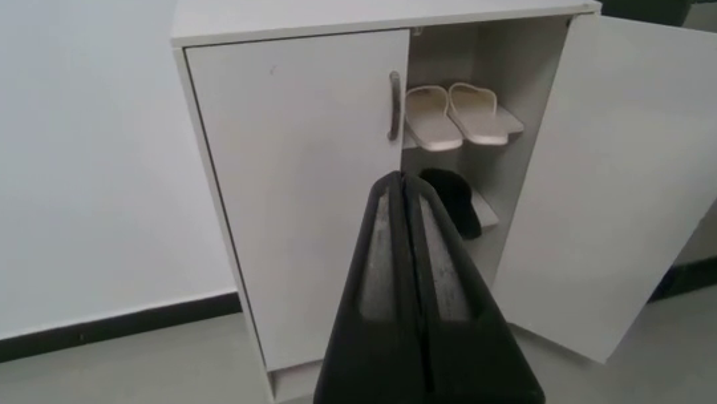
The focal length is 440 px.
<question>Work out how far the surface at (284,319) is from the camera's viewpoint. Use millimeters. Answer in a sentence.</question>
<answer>The surface at (284,319) is at a depth of 674 mm.</answer>
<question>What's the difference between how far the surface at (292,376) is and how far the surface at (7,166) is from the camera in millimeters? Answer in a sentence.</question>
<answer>In this image, the surface at (292,376) is behind the surface at (7,166) by roughly 186 mm.</answer>
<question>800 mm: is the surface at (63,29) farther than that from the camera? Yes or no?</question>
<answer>No.</answer>
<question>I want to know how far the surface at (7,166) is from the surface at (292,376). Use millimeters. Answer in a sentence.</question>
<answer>The surface at (7,166) and the surface at (292,376) are 606 mm apart.</answer>
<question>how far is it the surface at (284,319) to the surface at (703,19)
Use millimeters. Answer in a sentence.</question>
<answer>The Euclidean distance from the surface at (284,319) to the surface at (703,19) measures 703 mm.</answer>
